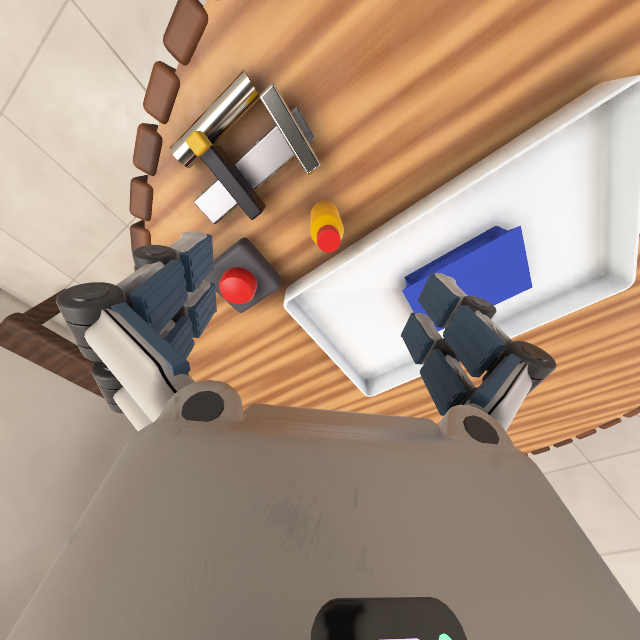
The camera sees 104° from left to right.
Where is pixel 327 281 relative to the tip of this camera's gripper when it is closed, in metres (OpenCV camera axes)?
(0.013, -0.049, 0.276)

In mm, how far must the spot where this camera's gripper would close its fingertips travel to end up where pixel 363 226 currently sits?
269

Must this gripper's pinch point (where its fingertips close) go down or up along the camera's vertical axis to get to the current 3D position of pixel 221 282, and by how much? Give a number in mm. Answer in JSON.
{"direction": "up", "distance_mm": 37}

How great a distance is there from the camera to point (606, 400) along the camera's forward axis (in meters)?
0.655

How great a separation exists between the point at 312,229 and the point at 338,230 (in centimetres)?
3.1

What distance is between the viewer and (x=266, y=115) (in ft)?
0.975

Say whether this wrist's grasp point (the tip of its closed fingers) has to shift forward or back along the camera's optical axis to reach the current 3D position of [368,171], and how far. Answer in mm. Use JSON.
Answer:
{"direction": "forward", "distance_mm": 186}

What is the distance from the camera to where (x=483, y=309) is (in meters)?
0.113

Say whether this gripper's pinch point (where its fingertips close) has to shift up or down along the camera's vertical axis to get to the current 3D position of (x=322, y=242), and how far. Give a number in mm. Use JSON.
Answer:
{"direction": "up", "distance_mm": 67}

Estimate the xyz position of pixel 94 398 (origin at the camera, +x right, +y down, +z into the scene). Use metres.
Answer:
(-1.205, 0.419, 1.324)

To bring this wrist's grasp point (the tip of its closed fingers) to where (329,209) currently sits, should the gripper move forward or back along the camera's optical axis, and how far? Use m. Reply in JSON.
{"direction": "forward", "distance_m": 0.157}

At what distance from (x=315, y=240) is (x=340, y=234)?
1.20 inches

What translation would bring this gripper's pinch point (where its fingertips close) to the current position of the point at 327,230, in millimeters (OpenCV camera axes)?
(8, -77, 113)

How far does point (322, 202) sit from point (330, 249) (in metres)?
0.107

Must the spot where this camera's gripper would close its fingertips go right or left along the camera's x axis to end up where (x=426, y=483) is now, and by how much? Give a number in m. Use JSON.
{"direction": "right", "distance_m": 0.019}

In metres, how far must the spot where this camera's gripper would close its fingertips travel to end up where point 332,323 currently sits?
0.330

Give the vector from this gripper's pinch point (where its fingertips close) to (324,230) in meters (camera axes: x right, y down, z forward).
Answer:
(0.005, -0.077, 0.113)

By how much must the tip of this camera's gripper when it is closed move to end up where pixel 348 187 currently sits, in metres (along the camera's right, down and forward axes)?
(0.040, -0.167, 0.197)

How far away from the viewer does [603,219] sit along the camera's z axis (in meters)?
0.375

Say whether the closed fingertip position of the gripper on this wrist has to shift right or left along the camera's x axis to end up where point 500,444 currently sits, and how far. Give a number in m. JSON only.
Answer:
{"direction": "right", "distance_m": 0.040}
